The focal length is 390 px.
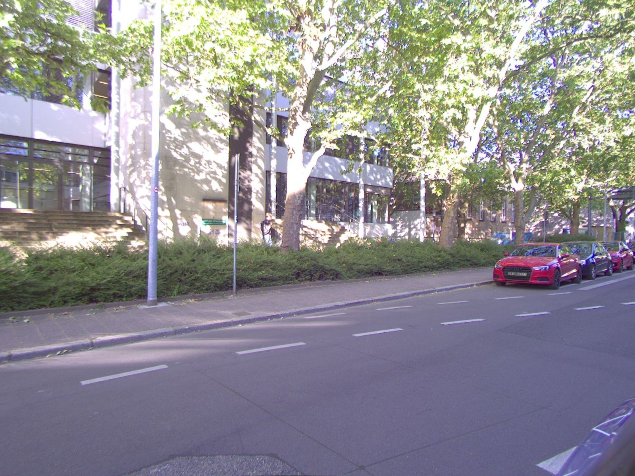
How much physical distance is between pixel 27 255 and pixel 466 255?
15639 millimetres

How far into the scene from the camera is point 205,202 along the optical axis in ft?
57.2

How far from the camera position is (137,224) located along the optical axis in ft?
52.5

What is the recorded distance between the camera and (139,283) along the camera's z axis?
7.98 m

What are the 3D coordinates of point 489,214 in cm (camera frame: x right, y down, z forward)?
(2299, -308, 5469)

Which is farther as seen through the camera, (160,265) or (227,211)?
(227,211)

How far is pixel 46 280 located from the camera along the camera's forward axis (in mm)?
7109

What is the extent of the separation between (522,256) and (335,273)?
6.21 meters

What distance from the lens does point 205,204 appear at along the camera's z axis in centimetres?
1745

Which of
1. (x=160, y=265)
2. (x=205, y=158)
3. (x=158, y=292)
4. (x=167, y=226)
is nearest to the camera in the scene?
(x=158, y=292)

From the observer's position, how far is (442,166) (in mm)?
15301

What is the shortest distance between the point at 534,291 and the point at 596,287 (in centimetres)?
251

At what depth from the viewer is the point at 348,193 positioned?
37.6m

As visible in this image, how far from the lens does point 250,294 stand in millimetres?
9386

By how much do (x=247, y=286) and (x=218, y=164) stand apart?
9.73 metres

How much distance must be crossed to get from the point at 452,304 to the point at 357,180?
2352 cm

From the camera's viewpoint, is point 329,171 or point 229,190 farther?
point 329,171

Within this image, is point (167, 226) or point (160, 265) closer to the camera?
point (160, 265)

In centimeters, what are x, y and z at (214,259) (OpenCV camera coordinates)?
(-258, 52, 975)

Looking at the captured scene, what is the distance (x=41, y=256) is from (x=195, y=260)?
321 centimetres

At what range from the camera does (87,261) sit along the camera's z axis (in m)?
8.16

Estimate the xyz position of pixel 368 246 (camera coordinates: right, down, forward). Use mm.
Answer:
(1971, 338, 15711)

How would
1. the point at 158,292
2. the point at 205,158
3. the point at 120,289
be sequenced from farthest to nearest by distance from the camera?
the point at 205,158 → the point at 158,292 → the point at 120,289
